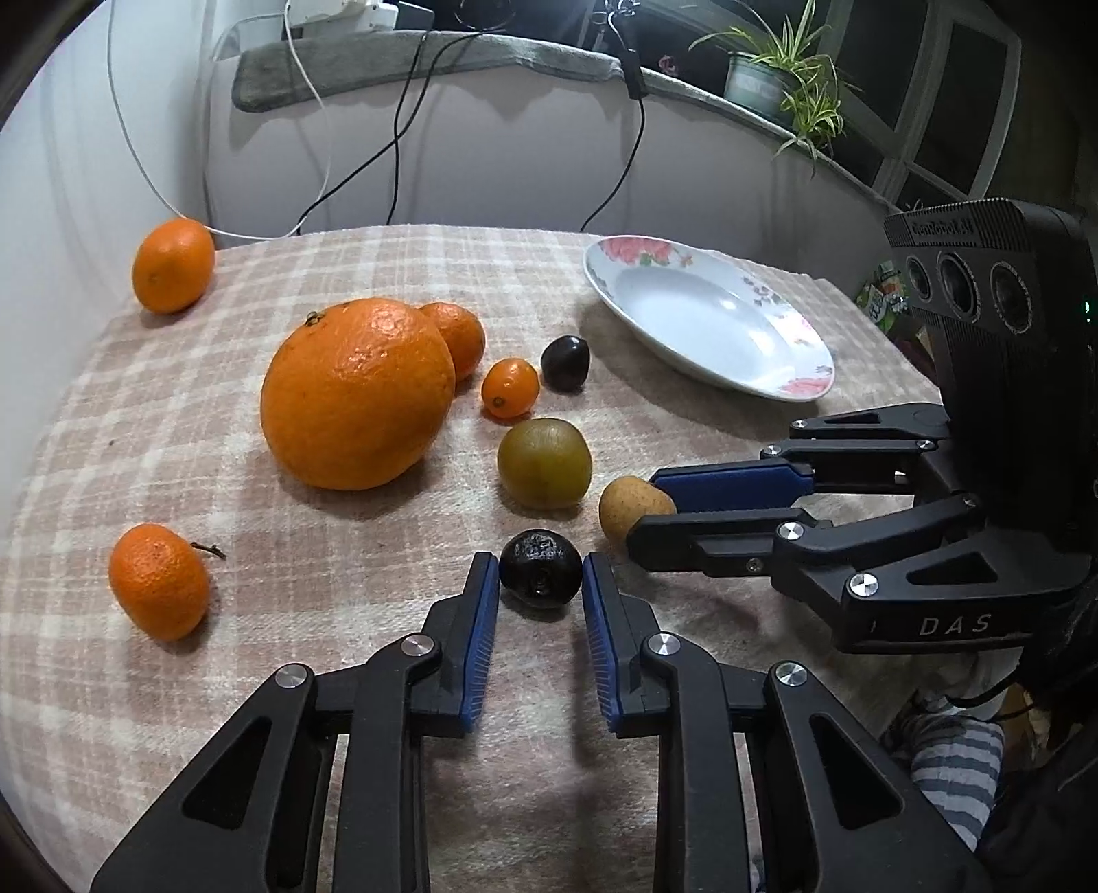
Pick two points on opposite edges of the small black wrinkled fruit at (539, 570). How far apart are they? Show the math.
Physical span ≈ 2.3 cm
Opposite edges: (518, 597), (566, 538)
Span in pixels = sqrt((566 - 518)^2 + (597 - 538)^2) = 76 px
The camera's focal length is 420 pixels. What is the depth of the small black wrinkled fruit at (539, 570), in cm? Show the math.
Distance from the camera = focal length * physical span / span in pixels = 420 * 2.3 / 76 = 12.7 cm
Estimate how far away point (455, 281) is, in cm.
25.4
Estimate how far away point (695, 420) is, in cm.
20.7
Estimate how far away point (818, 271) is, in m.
0.66
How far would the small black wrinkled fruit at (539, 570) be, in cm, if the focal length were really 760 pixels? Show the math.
Distance from the camera = focal length * physical span / span in pixels = 760 * 2.3 / 76 = 23.0 cm
